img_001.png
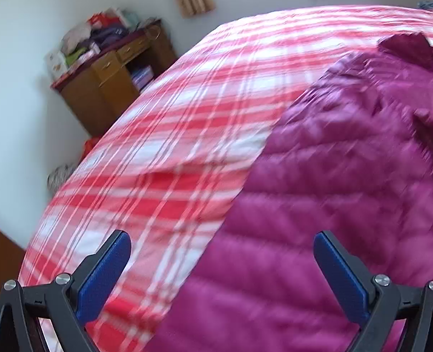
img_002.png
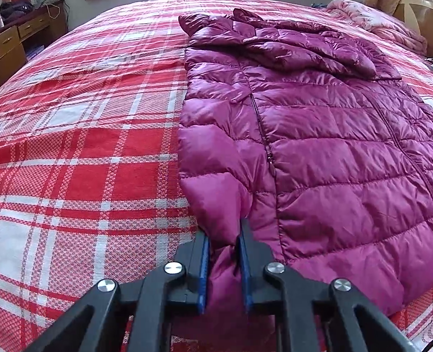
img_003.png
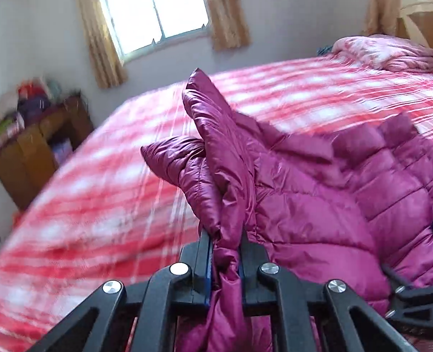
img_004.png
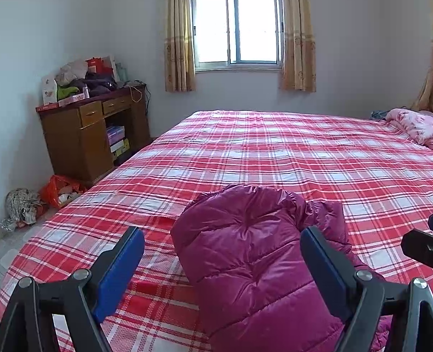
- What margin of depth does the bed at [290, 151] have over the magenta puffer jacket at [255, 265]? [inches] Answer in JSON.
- {"answer_in": 18.5}
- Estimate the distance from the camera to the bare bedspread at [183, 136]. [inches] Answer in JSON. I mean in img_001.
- {"answer_in": 12.2}
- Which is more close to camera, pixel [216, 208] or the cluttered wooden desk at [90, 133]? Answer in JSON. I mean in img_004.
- {"answer": "pixel [216, 208]"}
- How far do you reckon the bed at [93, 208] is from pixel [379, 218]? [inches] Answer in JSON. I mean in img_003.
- {"answer_in": 17.5}
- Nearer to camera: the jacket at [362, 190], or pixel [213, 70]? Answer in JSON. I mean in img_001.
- {"answer": "jacket at [362, 190]"}
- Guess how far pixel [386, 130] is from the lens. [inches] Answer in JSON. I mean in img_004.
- {"answer_in": 38.7}
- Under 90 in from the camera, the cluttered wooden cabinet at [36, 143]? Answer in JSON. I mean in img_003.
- {"answer": true}
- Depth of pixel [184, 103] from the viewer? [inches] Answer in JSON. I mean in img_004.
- {"answer_in": 86.4}
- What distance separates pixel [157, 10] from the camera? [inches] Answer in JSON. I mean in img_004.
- {"answer_in": 69.5}
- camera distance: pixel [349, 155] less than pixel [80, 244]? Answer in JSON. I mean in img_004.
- {"answer": false}
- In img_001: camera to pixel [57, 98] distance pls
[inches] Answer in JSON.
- {"answer_in": 52.9}
